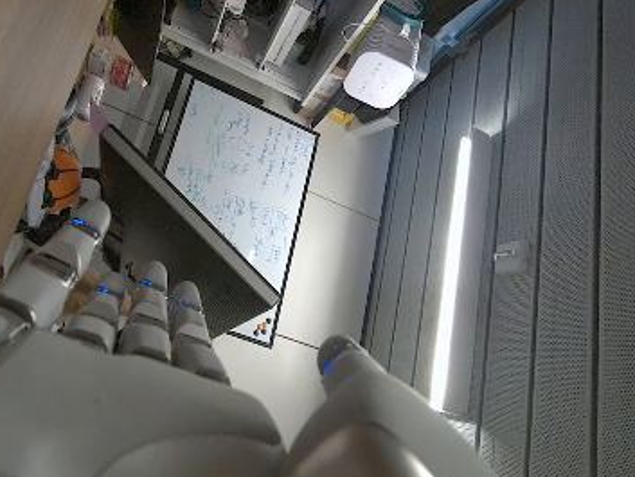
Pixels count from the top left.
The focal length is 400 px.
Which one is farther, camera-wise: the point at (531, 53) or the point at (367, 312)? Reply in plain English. Probably the point at (367, 312).
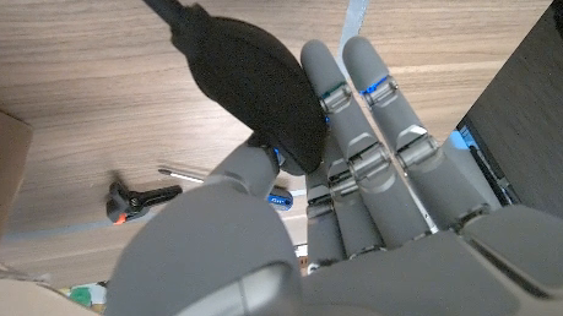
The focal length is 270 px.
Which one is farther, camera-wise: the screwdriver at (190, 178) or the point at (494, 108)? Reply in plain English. Probably the point at (494, 108).
